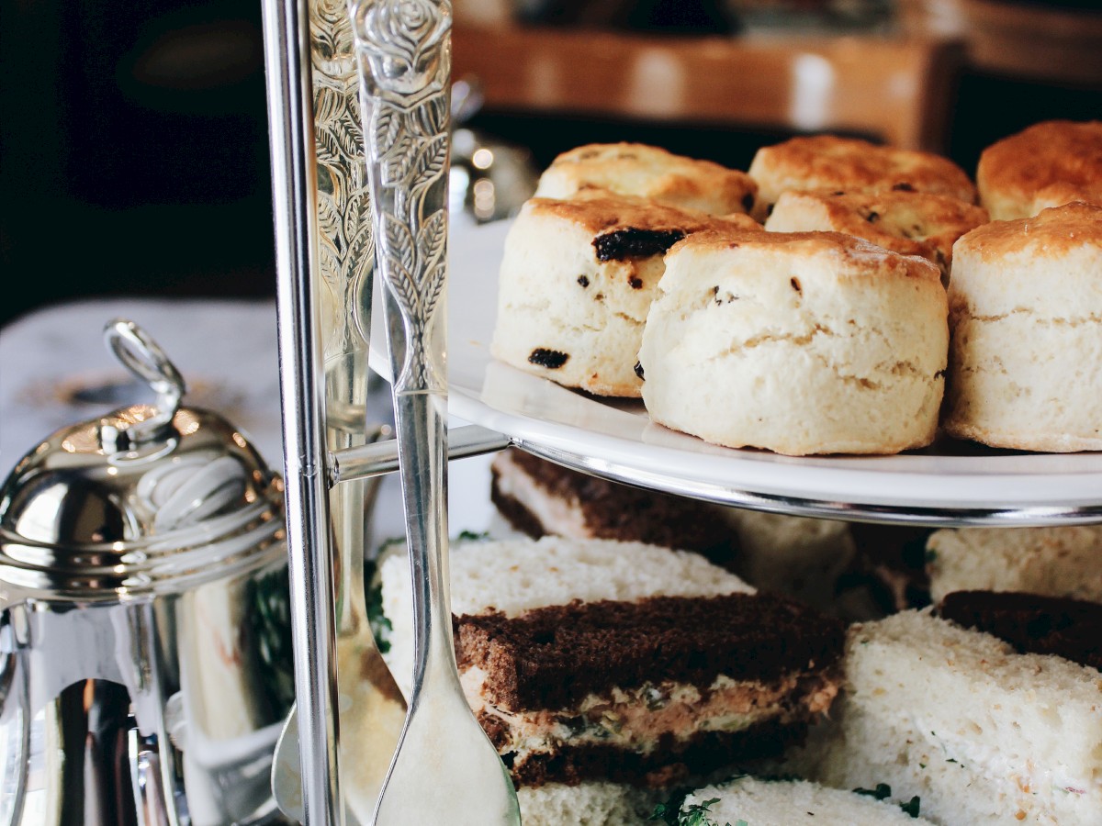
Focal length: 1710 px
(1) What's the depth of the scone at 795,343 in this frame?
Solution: 35.6 cm
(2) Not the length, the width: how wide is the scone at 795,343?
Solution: 6.3 cm
